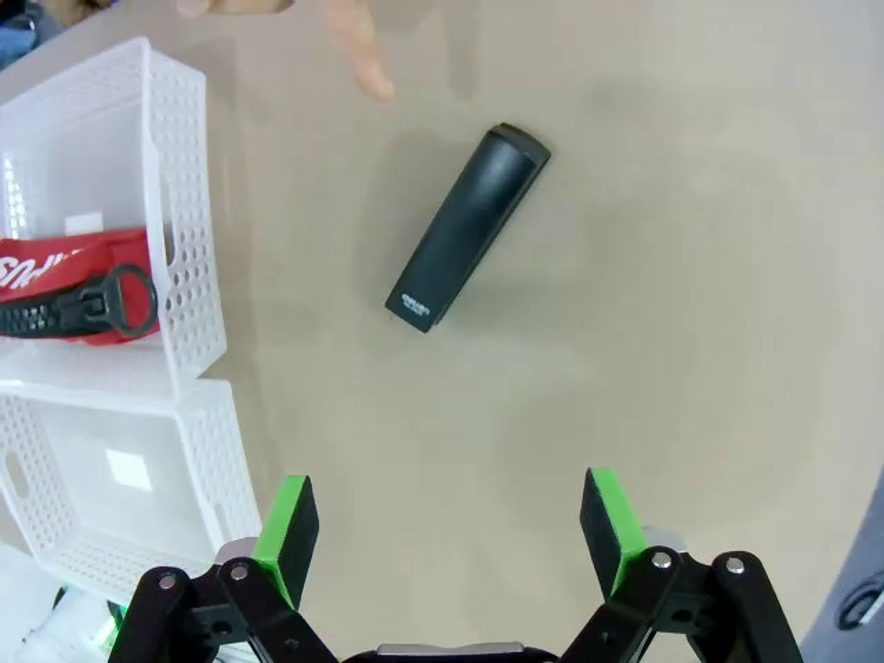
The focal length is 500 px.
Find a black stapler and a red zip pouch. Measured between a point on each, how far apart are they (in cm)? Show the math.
Black stapler: pixel (468, 227), depth ≈ 23.0 cm
Red zip pouch: pixel (57, 271), depth ≈ 23.6 cm
Difference across the image ≈ 24.3 cm
Depth difference = 23.6 − 23.0 = 0.6 cm
Distance = √(difference across the image² + depth difference²) = √(24.3² + 0.6²) = 24.3 cm
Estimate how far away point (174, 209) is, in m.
0.25
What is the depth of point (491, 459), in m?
0.32
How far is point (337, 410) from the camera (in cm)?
32.9
